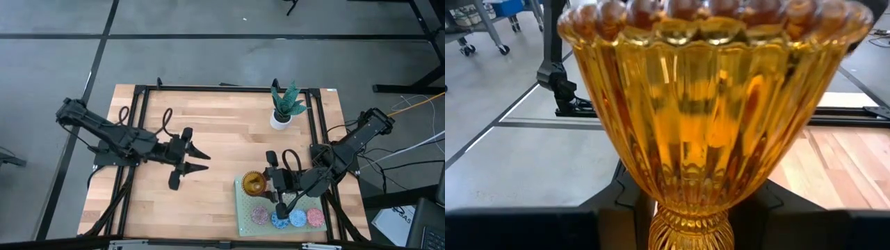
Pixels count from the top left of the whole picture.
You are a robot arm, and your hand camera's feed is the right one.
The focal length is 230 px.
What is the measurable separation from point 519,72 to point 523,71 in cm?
6.1

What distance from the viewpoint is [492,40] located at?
3.971 m

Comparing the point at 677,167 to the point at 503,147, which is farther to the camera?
the point at 503,147

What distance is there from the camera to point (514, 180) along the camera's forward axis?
5.230 feet

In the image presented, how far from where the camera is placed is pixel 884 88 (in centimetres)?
233.4

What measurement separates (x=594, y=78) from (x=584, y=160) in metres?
1.790

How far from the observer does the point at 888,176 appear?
1.664 feet

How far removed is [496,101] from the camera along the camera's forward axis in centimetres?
247.9

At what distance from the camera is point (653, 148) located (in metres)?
0.064

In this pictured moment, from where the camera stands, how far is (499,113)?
2292mm

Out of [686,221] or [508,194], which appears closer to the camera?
[686,221]

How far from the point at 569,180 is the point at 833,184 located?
1531 mm

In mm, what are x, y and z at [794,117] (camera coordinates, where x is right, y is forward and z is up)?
(35, 61, 2)

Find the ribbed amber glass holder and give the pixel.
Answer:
[713,110]

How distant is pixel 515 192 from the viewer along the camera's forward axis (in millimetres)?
1513

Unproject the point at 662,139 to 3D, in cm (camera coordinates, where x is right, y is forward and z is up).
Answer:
(-0.1, 6.2, -0.4)

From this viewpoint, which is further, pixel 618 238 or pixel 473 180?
pixel 473 180

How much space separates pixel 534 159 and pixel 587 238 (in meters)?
2.014
